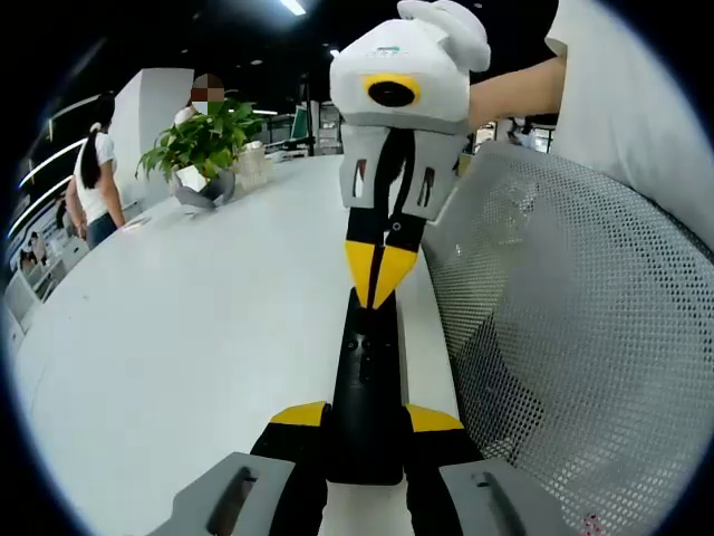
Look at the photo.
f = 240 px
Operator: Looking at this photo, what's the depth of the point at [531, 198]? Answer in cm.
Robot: 15.2
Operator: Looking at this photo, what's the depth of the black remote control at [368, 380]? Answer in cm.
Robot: 13.4
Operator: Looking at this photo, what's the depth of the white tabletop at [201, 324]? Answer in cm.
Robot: 17.9
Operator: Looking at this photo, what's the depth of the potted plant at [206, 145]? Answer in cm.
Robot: 41.8
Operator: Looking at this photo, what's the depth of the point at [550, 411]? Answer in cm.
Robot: 9.6
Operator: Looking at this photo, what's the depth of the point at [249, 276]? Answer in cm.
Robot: 24.0
